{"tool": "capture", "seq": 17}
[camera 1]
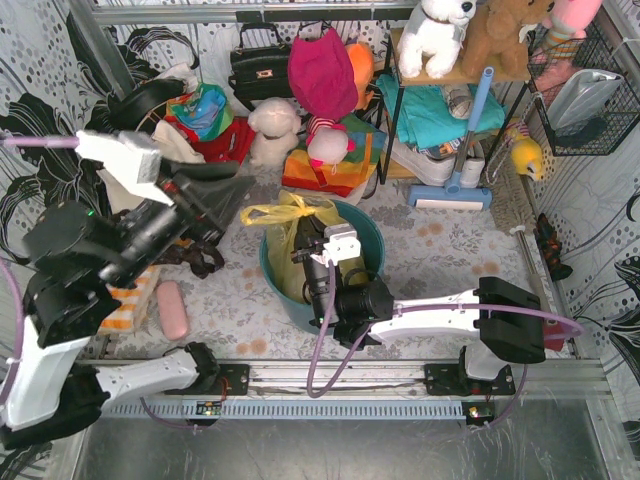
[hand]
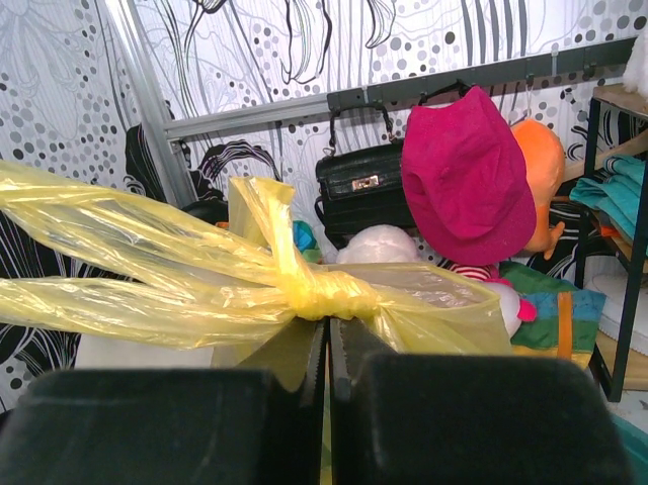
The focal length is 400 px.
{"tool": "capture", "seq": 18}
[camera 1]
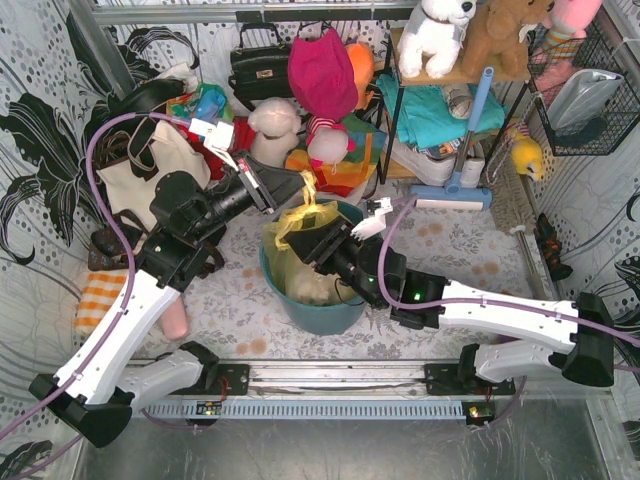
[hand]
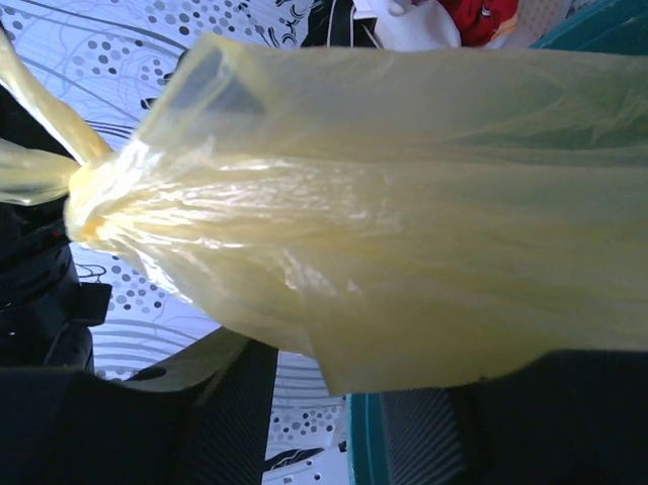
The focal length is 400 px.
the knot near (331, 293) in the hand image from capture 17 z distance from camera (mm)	117
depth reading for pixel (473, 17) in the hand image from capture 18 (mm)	450
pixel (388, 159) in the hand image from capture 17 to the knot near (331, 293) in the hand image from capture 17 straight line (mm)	539
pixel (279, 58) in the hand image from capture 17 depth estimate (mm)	669
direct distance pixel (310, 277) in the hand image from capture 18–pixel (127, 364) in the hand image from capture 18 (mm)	654
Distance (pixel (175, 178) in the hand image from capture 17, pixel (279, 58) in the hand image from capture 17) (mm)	341
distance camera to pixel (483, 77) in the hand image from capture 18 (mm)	82
